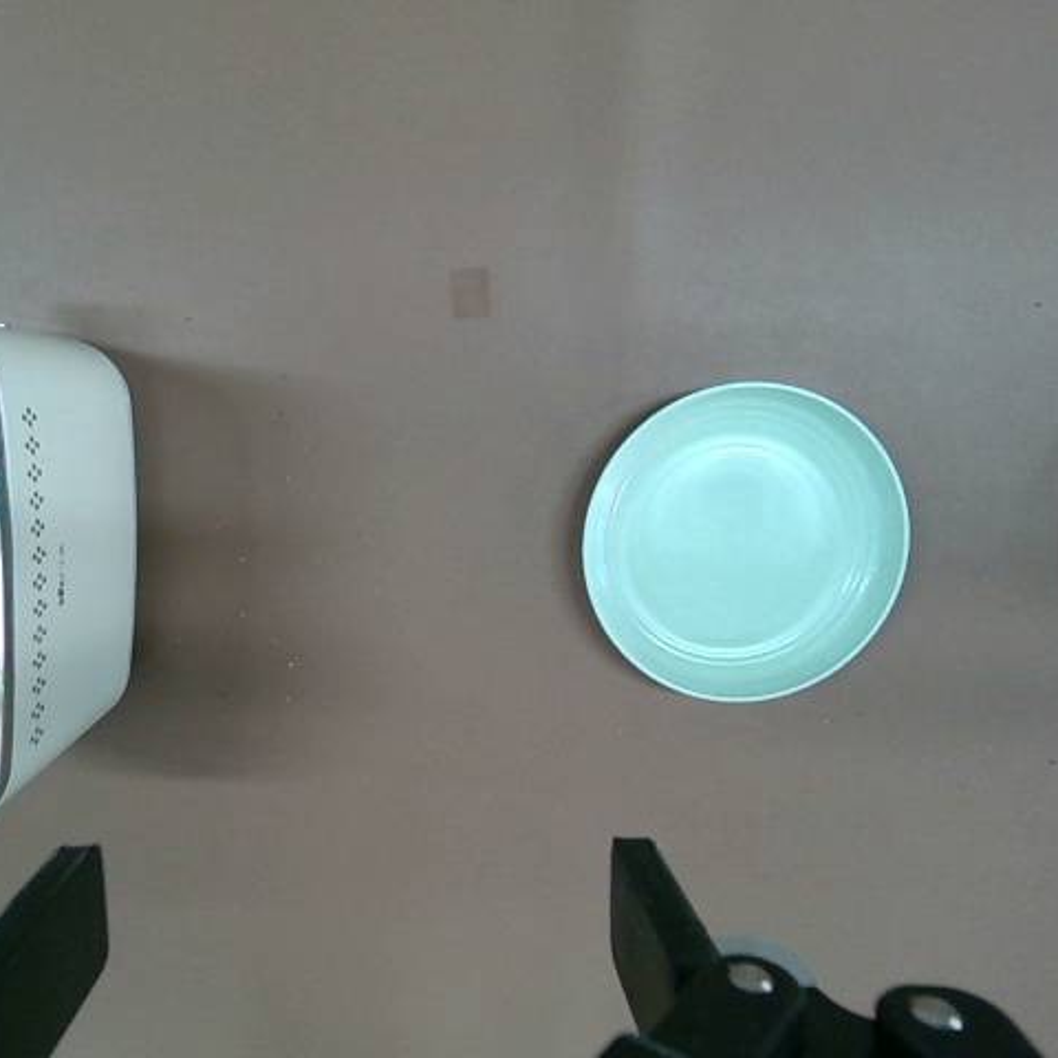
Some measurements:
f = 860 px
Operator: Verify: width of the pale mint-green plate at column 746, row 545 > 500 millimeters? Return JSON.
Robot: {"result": false}
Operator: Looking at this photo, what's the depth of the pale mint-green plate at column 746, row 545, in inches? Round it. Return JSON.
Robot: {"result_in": 21}
